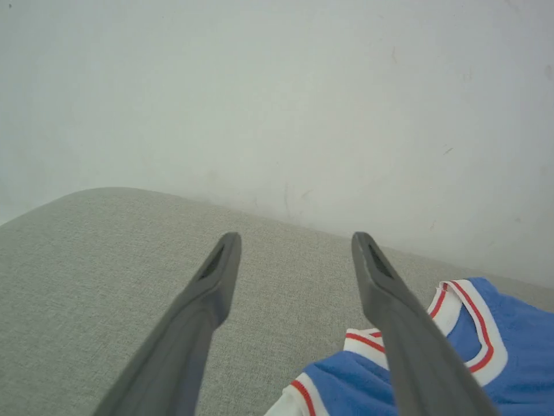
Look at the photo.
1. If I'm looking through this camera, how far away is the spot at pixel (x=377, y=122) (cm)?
~42.2 centimeters
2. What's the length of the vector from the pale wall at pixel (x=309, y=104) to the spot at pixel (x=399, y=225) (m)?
~0.260 meters
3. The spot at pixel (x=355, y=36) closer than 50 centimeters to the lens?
yes
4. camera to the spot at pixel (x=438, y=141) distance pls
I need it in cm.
~40.8 centimeters
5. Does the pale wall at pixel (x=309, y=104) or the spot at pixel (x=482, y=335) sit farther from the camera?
the pale wall at pixel (x=309, y=104)
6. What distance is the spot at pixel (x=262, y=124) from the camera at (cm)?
~47.7 centimeters
